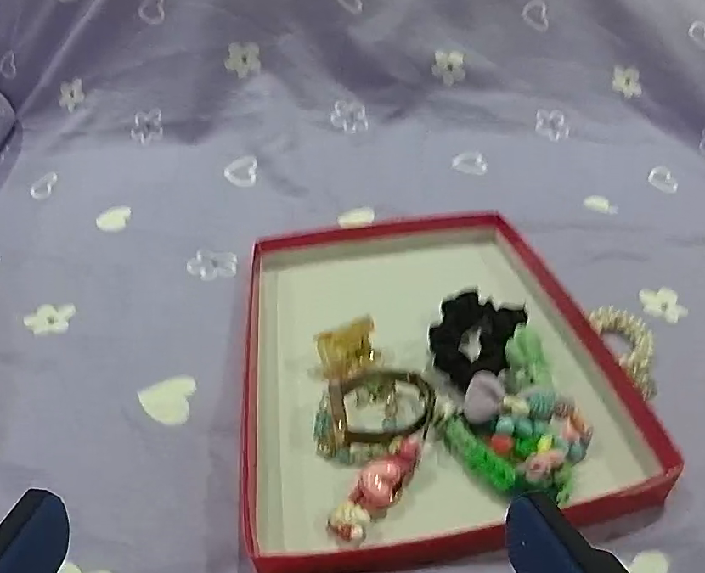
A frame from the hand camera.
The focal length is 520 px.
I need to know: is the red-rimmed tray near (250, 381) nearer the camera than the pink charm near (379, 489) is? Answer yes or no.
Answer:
No
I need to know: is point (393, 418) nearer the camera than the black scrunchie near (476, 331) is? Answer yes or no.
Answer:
Yes
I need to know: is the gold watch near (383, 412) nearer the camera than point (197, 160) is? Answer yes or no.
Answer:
Yes
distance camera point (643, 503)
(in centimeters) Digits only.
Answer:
21.2
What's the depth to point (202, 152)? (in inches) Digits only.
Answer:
22.0
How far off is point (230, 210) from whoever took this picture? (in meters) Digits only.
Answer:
0.496
